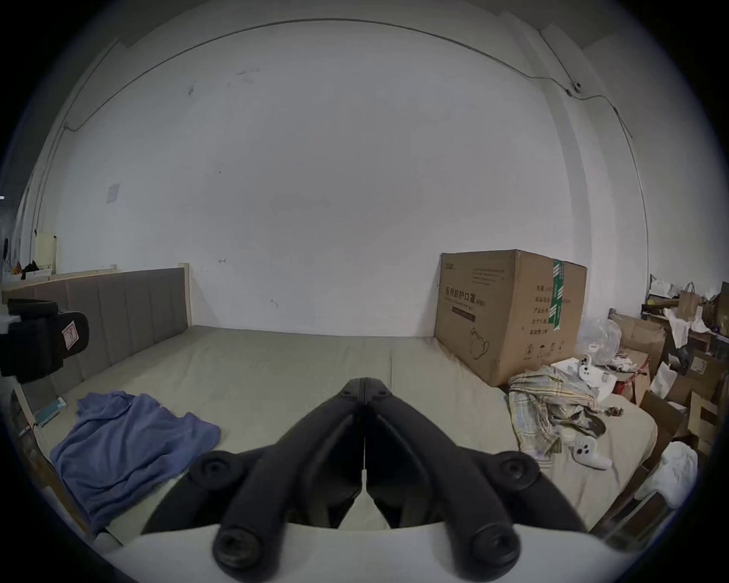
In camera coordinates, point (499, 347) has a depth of 650 millimetres.
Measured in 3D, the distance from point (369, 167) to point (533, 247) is 1204 millimetres.
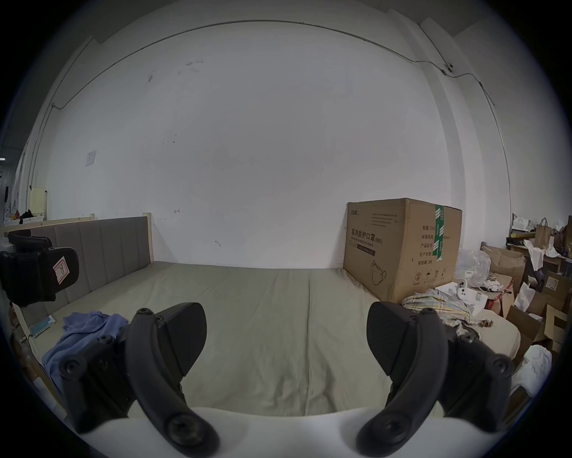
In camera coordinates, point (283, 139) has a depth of 1091 millimetres.
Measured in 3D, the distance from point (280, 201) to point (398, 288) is 878 millimetres.
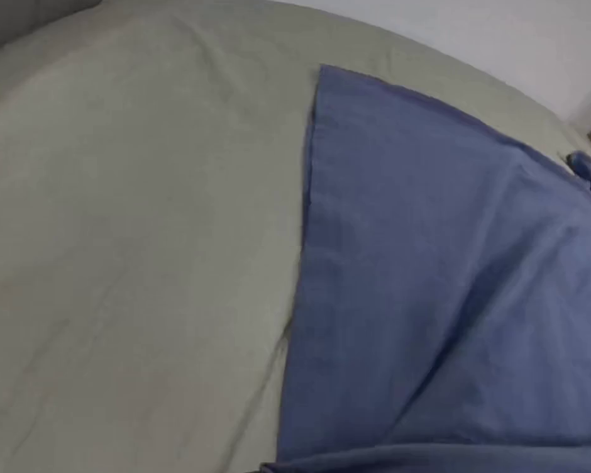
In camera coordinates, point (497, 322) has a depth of 190 millimetres.
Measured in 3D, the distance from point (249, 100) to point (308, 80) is 102 millimetres.
